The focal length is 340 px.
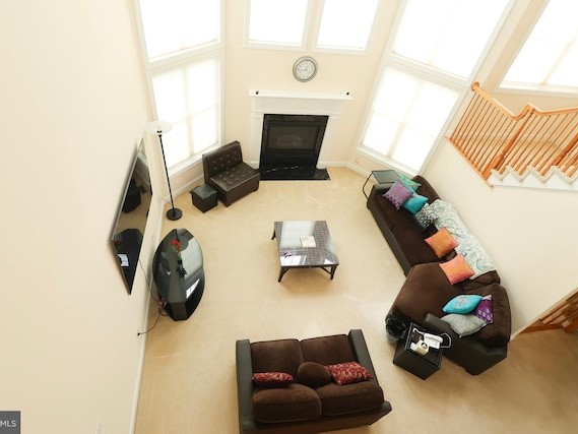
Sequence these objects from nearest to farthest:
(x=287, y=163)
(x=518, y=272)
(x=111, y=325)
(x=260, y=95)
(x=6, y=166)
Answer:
(x=6, y=166) < (x=111, y=325) < (x=518, y=272) < (x=260, y=95) < (x=287, y=163)

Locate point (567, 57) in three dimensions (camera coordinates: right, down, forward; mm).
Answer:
(4384, -2520, 5487)

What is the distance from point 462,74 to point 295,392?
17.0 feet

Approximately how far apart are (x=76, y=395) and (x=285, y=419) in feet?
5.44

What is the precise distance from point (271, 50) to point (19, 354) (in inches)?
202

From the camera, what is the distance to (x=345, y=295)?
5009 mm

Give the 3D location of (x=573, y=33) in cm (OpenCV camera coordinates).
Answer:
(427, -277, 523)

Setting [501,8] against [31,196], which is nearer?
[31,196]

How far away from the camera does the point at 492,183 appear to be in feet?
16.6

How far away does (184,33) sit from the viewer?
455 cm

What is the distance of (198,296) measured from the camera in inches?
178

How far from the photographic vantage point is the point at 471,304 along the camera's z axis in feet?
13.9

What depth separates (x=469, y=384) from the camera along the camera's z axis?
4267 millimetres

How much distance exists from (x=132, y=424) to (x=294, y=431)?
1.66 metres

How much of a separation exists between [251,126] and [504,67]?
4176 mm

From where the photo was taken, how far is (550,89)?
19.2 ft

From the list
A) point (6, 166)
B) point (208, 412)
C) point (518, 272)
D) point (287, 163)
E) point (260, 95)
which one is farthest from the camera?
point (287, 163)

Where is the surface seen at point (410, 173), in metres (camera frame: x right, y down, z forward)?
(2.36, -0.85, 6.65)

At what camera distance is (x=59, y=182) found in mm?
1959

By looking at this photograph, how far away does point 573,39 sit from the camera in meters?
5.29

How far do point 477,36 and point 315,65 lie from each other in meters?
2.39

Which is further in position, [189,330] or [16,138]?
[189,330]

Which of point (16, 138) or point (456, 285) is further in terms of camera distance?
point (456, 285)
